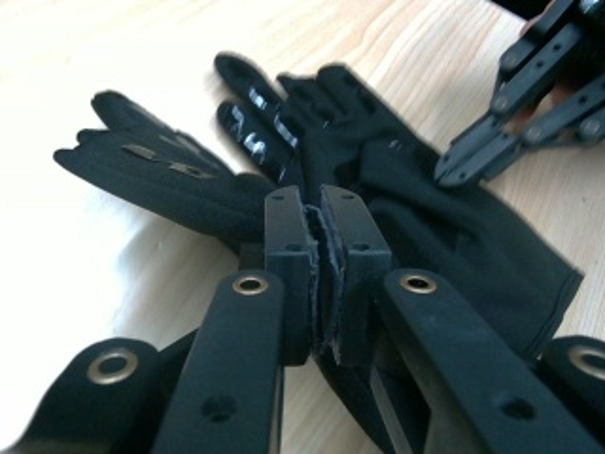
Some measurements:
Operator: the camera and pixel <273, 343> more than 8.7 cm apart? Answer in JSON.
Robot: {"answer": false}
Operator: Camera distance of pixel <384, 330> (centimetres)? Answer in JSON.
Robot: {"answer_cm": 7.9}
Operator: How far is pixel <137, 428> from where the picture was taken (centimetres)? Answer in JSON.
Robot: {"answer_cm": 5.0}
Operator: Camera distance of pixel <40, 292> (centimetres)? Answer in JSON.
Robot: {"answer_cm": 16.1}
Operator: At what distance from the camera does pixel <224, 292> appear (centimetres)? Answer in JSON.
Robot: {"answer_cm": 7.4}
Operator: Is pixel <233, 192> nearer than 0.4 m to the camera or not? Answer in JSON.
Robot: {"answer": true}
